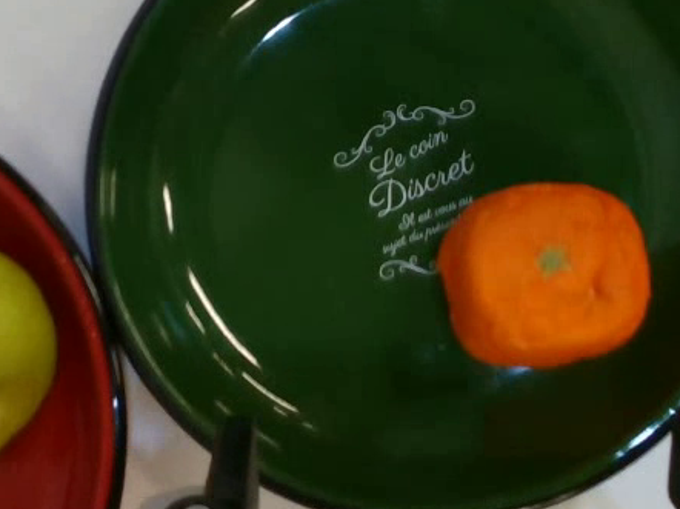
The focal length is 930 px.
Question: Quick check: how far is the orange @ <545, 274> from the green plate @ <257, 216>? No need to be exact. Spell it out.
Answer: eleven centimetres

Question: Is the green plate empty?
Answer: No, an orange fruit-like object is on it.

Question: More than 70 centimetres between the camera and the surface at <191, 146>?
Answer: nope

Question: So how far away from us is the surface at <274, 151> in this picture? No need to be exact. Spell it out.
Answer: thirty-four centimetres

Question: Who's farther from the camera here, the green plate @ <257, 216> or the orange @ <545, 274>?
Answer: the green plate

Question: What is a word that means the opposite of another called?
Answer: An antonym

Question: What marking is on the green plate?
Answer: It has white French lettering with decorative swirls.

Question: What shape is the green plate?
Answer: The green plate is round.

